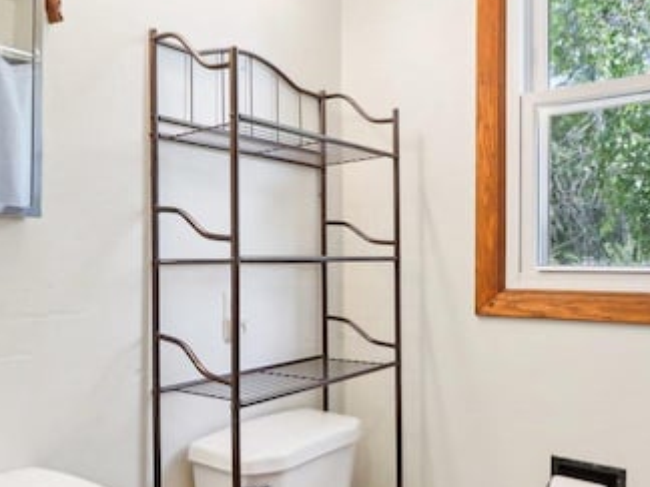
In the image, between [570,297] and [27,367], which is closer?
[27,367]

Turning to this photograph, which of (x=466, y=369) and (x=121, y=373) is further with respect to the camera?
(x=466, y=369)

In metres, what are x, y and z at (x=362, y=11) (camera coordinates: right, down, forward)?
(0.11, -0.71, 1.86)

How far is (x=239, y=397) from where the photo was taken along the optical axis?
118cm

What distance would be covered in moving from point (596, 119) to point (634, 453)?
2.70 ft

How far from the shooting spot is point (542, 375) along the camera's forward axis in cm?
152

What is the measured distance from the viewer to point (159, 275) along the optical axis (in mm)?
1284

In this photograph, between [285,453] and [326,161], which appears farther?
[326,161]

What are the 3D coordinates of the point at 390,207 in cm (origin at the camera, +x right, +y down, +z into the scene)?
(19, -10, 178)

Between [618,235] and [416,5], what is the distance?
852 mm

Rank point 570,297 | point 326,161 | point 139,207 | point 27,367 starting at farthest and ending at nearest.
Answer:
point 326,161 > point 570,297 > point 139,207 > point 27,367

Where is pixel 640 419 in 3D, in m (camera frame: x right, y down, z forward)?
(0.73, 0.41, 1.39)

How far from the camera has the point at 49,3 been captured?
1.09 meters

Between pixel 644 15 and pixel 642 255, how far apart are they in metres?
0.59

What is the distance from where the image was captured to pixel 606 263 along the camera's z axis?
1.52m

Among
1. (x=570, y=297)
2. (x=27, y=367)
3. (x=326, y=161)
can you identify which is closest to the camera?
(x=27, y=367)

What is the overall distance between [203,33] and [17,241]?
683 mm

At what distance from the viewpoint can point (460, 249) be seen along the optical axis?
1.65 m

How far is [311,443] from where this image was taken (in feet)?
4.41

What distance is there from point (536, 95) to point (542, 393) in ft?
2.54

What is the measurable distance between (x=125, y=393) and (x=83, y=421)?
0.10 metres

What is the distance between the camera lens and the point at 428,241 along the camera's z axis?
171cm

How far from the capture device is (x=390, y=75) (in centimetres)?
180
